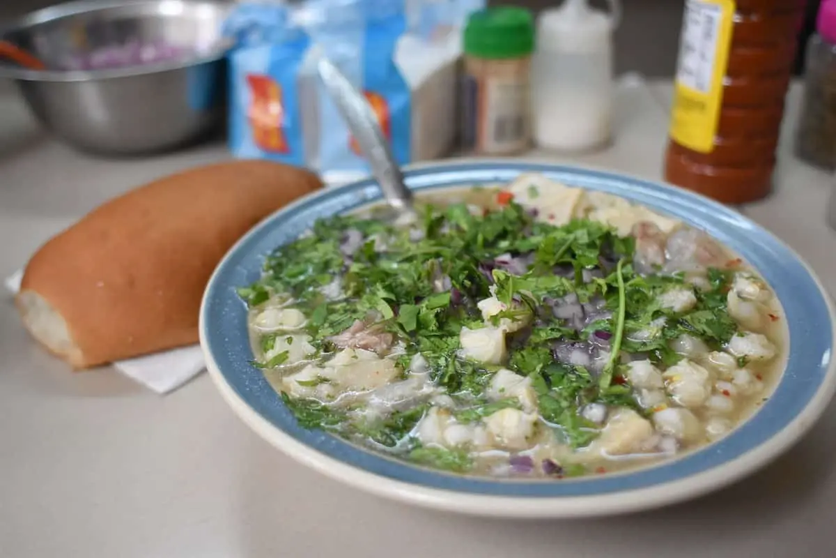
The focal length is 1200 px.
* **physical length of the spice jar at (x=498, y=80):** 9 cm.
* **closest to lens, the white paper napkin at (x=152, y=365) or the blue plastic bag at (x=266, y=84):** The white paper napkin.
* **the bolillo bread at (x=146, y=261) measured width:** 8 cm.
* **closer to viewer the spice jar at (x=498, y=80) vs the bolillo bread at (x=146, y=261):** The bolillo bread.
